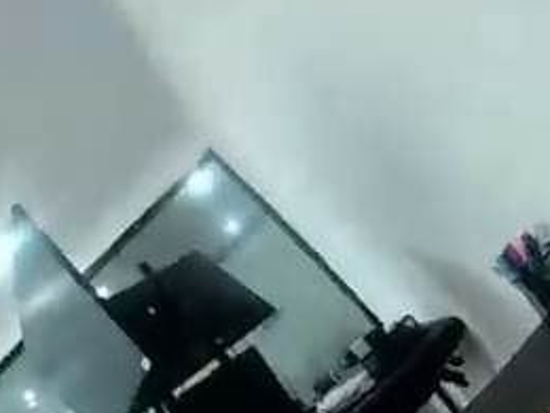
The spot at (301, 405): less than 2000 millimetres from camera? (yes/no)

yes

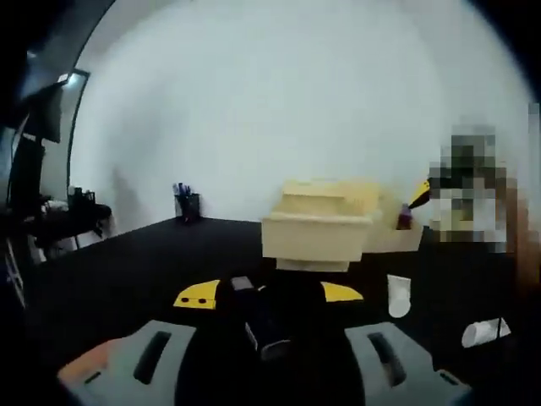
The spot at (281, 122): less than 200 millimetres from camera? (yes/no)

no

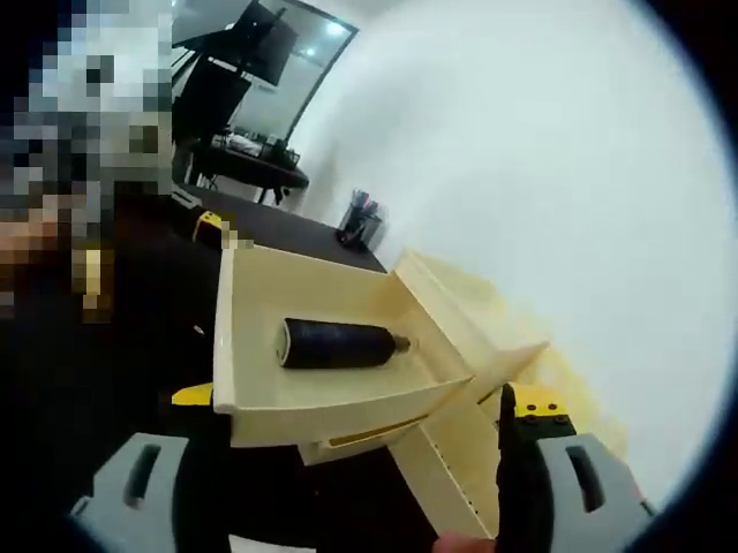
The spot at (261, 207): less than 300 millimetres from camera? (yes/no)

no

